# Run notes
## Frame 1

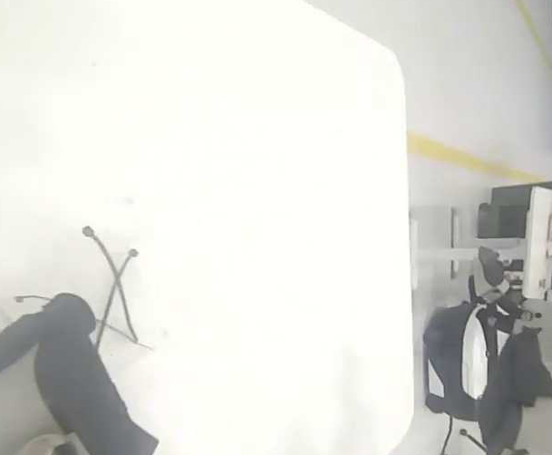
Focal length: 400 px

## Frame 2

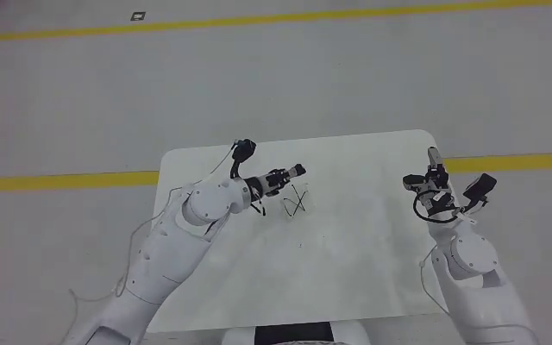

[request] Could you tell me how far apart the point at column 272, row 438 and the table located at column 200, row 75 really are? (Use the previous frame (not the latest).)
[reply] 33.5 centimeters.
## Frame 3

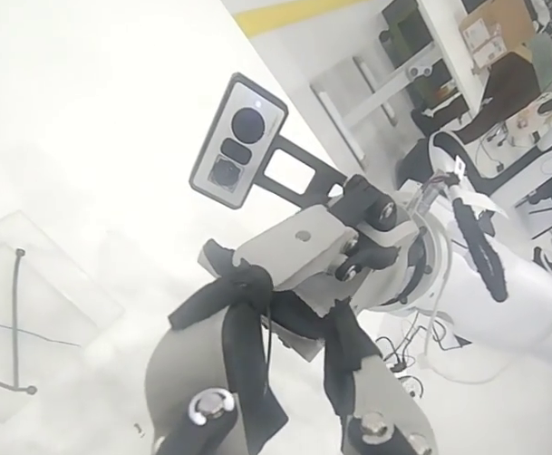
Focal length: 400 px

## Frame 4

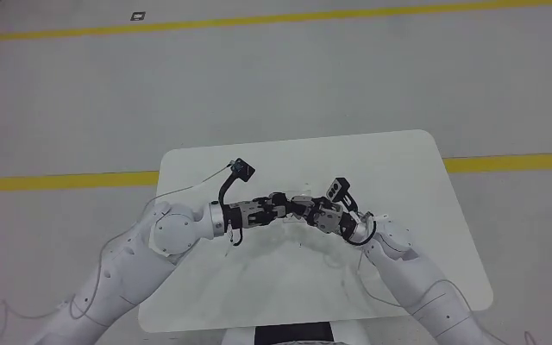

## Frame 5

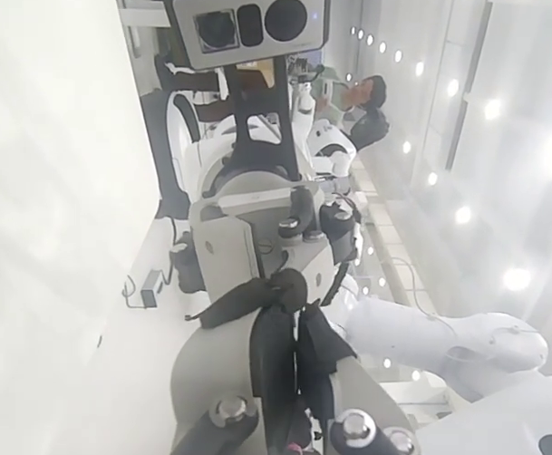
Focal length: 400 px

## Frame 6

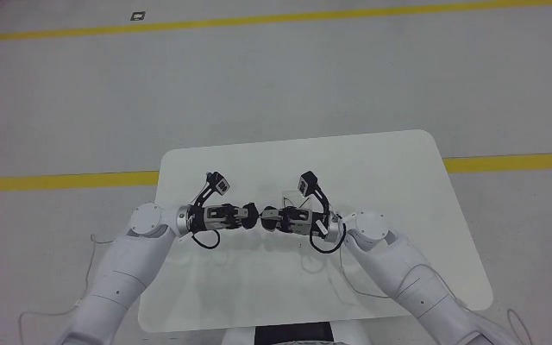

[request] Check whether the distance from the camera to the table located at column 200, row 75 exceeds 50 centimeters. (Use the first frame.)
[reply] No.
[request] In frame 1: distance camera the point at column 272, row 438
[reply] 38.2 centimeters.
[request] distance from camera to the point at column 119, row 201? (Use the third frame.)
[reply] 39.2 centimeters.
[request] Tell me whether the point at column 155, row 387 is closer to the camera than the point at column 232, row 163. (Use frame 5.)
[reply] No.
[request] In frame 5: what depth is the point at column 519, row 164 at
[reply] 488.6 centimeters.
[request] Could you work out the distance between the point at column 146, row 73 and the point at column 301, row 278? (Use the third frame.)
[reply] 41.2 centimeters.
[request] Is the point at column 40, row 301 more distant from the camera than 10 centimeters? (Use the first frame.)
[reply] Yes.
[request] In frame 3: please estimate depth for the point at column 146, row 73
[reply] 49.1 centimeters.
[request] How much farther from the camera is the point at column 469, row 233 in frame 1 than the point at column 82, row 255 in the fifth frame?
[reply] 251.0 centimeters.
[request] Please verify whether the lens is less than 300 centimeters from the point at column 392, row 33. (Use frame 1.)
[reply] Yes.
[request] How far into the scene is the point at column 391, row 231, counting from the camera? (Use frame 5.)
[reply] 647.5 centimeters.
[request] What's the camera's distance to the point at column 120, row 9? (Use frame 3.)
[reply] 50.6 centimeters.
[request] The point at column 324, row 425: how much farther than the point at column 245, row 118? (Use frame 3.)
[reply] 17.7 centimeters.
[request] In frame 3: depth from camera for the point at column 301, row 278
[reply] 14.3 centimeters.
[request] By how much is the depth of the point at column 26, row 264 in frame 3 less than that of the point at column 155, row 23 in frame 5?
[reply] 180.8 centimeters.
